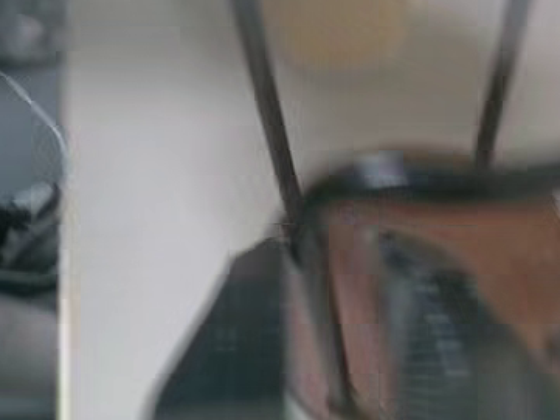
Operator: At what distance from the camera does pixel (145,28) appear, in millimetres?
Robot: Its depth is about 295 mm.
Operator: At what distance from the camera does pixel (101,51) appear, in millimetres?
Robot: Its depth is about 290 mm.
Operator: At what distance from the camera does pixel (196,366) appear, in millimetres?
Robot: Its depth is about 68 mm.
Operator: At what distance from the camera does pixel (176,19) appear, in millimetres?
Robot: Its depth is about 294 mm.
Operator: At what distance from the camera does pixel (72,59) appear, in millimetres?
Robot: Its depth is about 290 mm.
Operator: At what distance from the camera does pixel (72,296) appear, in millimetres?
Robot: Its depth is about 219 mm.
